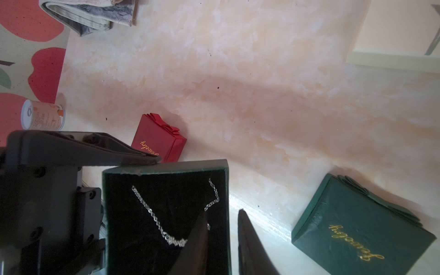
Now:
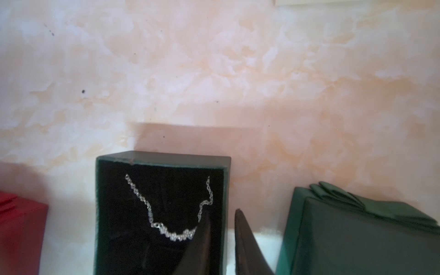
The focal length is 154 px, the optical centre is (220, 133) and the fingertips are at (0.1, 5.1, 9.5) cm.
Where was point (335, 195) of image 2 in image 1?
[351, 182]
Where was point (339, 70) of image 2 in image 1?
[381, 111]
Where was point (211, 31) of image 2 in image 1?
[298, 69]
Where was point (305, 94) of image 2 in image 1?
[351, 120]
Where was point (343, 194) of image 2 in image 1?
[357, 184]
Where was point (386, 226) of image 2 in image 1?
[380, 210]
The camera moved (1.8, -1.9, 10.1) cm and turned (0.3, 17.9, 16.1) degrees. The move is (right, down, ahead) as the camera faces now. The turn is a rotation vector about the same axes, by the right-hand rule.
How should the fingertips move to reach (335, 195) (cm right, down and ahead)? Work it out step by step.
Match in image 1: (351, 182)
Lens distortion: small
With the camera's turn undone = (351, 182) rotated by (-0.3, -17.9, -16.1) degrees = (291, 148)
Disparity in y = 148 − 195 = -47 px
Pixels from centre = 148 − 133 = 15 px
Depth = (focal length × move down − pixels from centre × move ahead) / disparity = (154 × (-1.9) − 15 × 10.1) / (-47) = (-292.6 − 151.5) / (-47) = -444.1 / (-47) = 9.4 cm
Right of the camera ≈ 6.9 cm
Down from the camera ≈ 3.6 cm
From the fingertips = (right, down, depth) − fingertips = (6.9, 3.6, 9.4) − (0.1, 5.1, 9.5) = (6.8, -1.5, -0.1) cm
Between the fingers? no
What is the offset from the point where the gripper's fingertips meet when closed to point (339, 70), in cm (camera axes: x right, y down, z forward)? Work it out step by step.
Match in image 1: (381, 111)
Lens distortion: small
With the camera's turn undone = (381, 111) rotated by (-0.3, -17.9, -16.1) degrees = (295, 88)
Disparity in x = 295 − 339 = -44 px
Pixels from centre = 295 − 220 = 75 px
Depth = (focal length × move right − pixels from centre × move ahead) / disparity = (154 × 1.8 − 75 × 10.1) / (-44) = (277.2 − 757.5) / (-44) = -480.3 / (-44) = 10.9 cm
Right of the camera ≈ 8.4 cm
Down from the camera ≈ -4.1 cm
From the fingertips = (right, down, depth) − fingertips = (8.4, -4.1, 10.9) − (0.1, 5.1, 9.5) = (8.3, -9.2, 1.4) cm
Between the fingers? no
